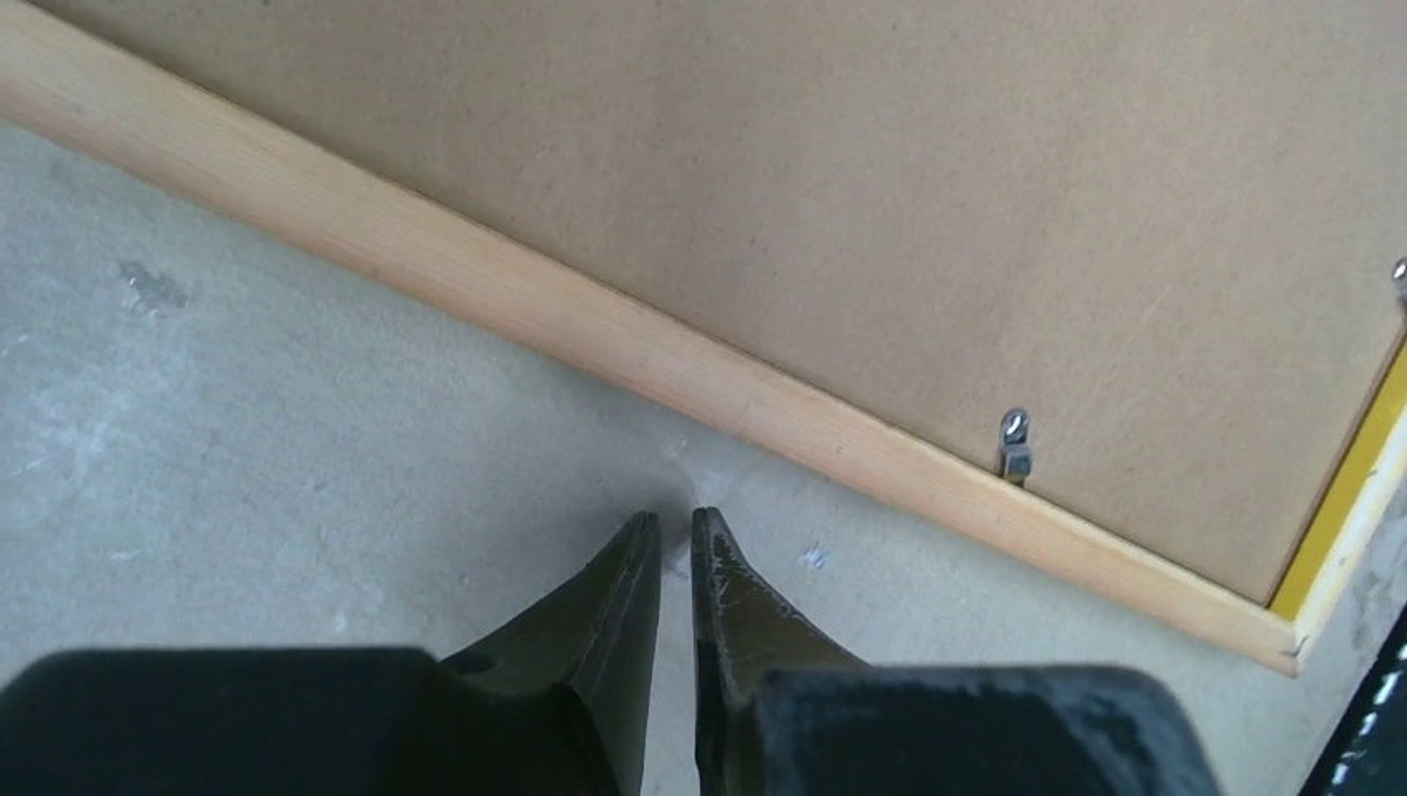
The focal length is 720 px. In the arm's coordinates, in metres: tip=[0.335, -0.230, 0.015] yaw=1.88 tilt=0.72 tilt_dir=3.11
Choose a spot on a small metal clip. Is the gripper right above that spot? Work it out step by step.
Small metal clip: pixel (1012, 448)
Spot straight below the gripper: (674, 522)
Offset right in the picture ≈ 0.086 m
Offset up in the picture ≈ 0.010 m
Picture right, in the arm's axes = (cos(yaw), sin(yaw)) = (cos(1.88), sin(1.88)) = (-0.304, 0.953)
Picture up, in the arm's axes = (-sin(yaw), cos(yaw)) = (-0.953, -0.304)
Move = offset right × picture right + offset up × picture up = 0.086 × (-0.304, 0.953) + 0.010 × (-0.953, -0.304) = (-0.036, 0.079) m
Goal = tip + move = (0.335, -0.230) + (-0.036, 0.079) = (0.299, -0.151) m
Length of the move = √((-0.036)² + 0.079²) = 0.087 m
Lined up (within 0.02 m)? 0.087 ≥ 0.02, so no
